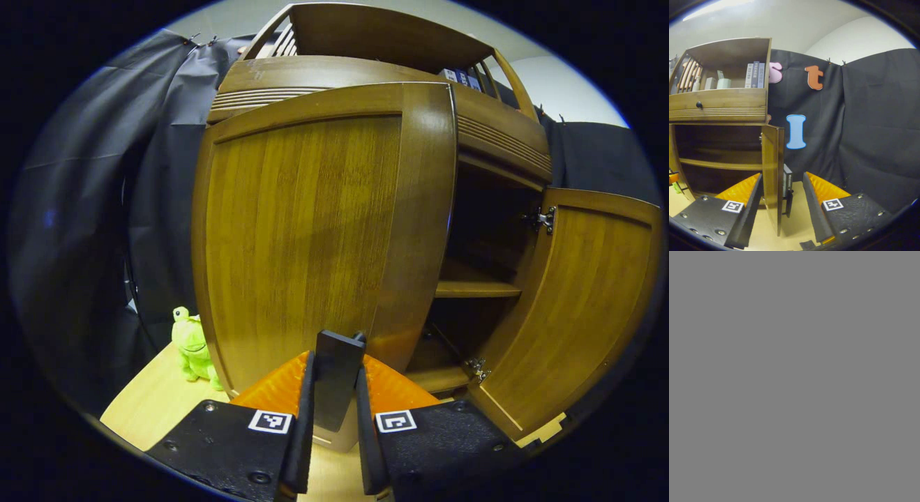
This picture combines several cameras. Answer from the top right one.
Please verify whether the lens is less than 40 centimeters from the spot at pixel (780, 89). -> no
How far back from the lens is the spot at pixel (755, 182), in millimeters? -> The spot at pixel (755, 182) sits about 110 millimeters away.
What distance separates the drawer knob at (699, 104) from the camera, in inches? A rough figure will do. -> 13 inches, roughly.
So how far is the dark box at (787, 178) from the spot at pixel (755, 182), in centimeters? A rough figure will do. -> Roughly 51 centimeters.
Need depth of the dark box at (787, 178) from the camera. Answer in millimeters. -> 550 millimeters.
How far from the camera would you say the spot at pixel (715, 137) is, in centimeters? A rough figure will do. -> The camera is 68 centimeters from the spot at pixel (715, 137).
